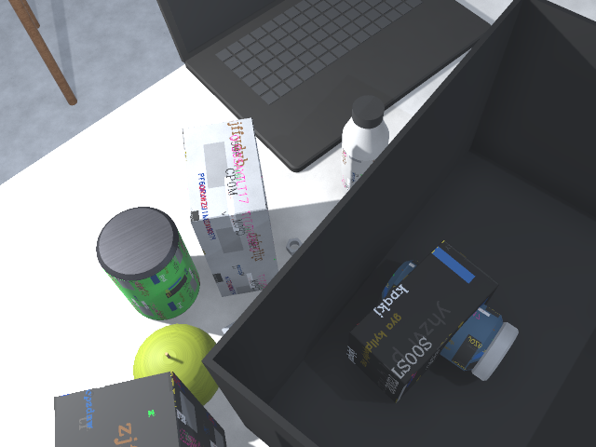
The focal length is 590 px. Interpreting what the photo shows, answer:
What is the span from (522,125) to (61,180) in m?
0.52

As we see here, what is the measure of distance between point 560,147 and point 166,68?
149.1 cm

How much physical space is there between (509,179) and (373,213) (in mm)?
254

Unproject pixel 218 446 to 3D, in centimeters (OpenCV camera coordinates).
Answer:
(-6.6, 18.5, 49.0)

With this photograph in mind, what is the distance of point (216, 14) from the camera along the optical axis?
0.75 m

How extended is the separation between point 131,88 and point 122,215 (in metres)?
1.40

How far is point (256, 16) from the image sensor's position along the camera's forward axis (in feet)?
2.59

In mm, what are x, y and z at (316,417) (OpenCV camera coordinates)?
(17, 180, 548)

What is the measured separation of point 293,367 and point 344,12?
1.578ft

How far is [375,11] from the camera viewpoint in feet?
2.58

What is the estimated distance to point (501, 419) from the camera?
1.773 feet

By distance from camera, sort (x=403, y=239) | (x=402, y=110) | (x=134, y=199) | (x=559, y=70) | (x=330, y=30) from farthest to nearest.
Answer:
(x=330, y=30)
(x=402, y=110)
(x=134, y=199)
(x=403, y=239)
(x=559, y=70)

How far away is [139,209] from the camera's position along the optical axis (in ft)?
1.77

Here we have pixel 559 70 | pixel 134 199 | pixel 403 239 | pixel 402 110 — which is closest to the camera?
pixel 559 70

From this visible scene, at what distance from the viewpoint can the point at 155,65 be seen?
186.6 cm

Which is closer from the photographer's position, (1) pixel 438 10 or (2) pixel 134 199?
(2) pixel 134 199

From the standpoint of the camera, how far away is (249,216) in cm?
47.9

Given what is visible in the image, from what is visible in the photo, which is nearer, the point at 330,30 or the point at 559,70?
the point at 559,70

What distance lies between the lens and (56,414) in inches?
13.94

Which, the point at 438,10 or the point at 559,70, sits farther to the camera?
the point at 438,10

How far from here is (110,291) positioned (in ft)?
2.04

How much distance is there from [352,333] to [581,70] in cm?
30.3

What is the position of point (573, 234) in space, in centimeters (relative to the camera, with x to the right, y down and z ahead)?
(29.2, 1.1, 62.7)
